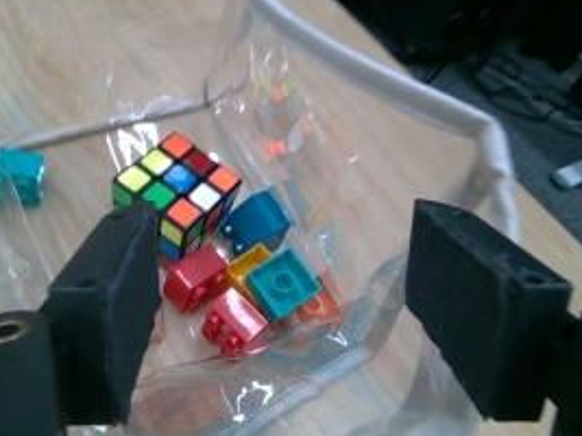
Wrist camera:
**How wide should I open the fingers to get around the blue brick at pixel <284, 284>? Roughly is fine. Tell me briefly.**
Something like 3 cm.

